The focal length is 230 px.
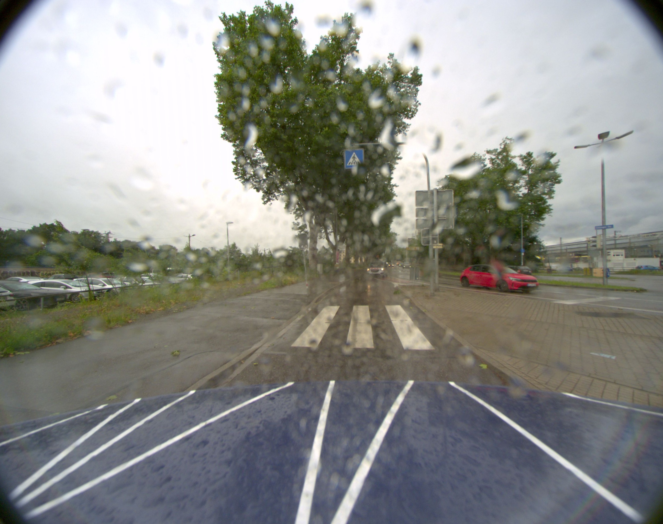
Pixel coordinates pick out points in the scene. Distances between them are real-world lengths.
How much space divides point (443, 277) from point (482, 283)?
9.17 metres

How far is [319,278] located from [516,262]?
3589 cm

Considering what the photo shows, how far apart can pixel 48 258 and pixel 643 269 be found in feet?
454

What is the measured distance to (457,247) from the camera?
60.2 m

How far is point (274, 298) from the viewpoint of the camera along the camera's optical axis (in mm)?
10179

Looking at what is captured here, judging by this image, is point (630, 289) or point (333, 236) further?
point (333, 236)

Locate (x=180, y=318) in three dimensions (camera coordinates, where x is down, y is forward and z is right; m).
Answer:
(1.55, 6.65, -4.33)

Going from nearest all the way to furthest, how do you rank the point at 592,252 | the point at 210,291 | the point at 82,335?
1. the point at 82,335
2. the point at 210,291
3. the point at 592,252

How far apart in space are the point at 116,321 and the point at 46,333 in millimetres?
1120

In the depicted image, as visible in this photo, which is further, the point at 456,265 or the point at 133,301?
the point at 456,265

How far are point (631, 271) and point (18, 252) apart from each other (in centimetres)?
15345

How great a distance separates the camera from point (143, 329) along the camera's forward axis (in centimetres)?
560

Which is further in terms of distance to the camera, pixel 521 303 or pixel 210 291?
pixel 210 291

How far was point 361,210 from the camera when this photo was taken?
1400 inches

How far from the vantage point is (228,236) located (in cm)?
1819

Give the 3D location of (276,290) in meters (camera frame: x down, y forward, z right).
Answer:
(1.43, 13.13, -3.17)

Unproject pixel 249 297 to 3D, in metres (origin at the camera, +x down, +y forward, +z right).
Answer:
(1.47, 10.60, -3.80)

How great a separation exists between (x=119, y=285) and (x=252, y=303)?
14.5 metres

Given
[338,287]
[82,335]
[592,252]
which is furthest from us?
[592,252]

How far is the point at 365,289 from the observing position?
13.1 metres

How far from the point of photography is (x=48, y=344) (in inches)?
166

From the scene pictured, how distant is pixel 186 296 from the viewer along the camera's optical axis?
10.7 metres

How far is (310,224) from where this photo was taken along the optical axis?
24.3m
